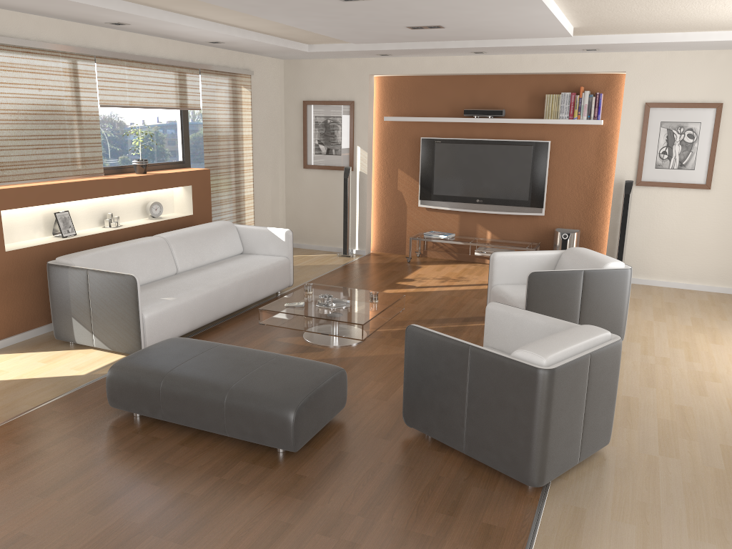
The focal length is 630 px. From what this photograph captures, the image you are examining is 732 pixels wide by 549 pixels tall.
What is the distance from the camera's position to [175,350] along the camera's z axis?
393cm

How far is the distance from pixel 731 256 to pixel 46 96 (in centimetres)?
682

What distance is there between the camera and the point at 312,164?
8.51 meters

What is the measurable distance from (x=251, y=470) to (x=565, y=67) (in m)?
5.75

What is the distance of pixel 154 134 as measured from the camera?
667cm

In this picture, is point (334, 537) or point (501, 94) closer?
point (334, 537)

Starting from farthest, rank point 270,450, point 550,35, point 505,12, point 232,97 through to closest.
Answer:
1. point 232,97
2. point 550,35
3. point 505,12
4. point 270,450

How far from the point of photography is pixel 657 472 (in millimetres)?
3296

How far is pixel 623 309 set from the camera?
199 inches

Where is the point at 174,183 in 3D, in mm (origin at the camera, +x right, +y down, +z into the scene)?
(-1971, -936, 6511)

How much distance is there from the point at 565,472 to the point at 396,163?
5.71 metres

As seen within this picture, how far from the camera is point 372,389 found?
4246 mm

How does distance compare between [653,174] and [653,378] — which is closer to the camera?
[653,378]

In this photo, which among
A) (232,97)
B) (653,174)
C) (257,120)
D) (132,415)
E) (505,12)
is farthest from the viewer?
(257,120)

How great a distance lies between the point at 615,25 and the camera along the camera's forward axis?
5.50 metres

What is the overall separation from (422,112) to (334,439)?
544 cm

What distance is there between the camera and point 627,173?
7.01 meters

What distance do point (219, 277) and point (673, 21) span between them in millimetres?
4400

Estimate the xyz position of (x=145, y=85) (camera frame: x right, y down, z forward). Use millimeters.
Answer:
(-2124, -1821, 6105)

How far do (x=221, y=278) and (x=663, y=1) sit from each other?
13.2 feet

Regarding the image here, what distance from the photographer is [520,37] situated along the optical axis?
5772 mm

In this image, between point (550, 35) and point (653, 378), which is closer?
point (653, 378)

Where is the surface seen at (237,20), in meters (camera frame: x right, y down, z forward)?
(-1.13, -2.24, 5.60)
